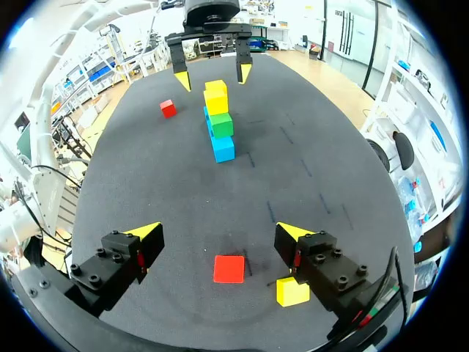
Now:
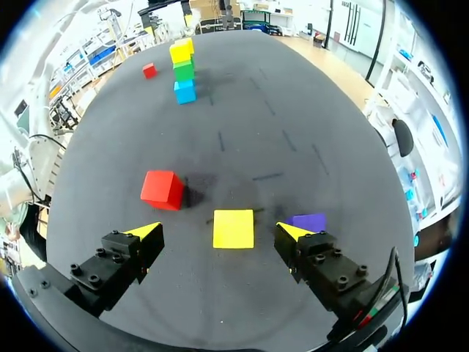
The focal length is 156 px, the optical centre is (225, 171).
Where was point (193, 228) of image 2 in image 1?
[257, 290]
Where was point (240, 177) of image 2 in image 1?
hidden
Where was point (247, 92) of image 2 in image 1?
[283, 149]
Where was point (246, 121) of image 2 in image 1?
[289, 186]
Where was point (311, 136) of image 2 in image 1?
[341, 195]
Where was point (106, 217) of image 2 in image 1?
[160, 286]
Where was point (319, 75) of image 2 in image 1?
[338, 115]
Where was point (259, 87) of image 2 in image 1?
[292, 141]
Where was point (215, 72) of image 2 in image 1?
[243, 119]
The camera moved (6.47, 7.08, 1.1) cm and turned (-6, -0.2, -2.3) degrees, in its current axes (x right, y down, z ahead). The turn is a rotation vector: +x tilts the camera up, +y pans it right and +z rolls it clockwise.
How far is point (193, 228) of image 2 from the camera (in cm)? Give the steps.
Match in image 1: (257, 290)
Lens distortion: too large to triangulate
Depth ≈ 14.1 cm
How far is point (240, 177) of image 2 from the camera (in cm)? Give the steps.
Match in image 1: hidden, so can't triangulate
Depth ≈ 16.3 cm
